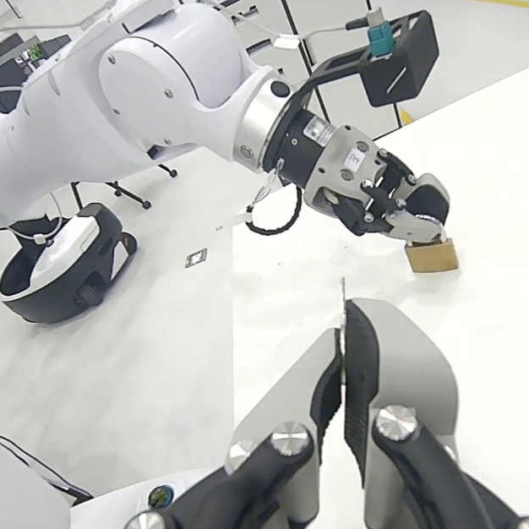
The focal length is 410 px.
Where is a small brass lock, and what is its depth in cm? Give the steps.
Pixel: (429, 259)
Edge pixels: (409, 261), (456, 253)
Size in the image = sqrt((456 - 409)^2 + (261 - 253)^2) = 48 px
True size: about 4.3 cm
Depth = focal length * true size / size in the image = 410 * 4.3 / 48 = 36.7 cm
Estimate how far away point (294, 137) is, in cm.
31.3
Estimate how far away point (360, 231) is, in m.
0.34
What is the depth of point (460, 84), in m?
2.44
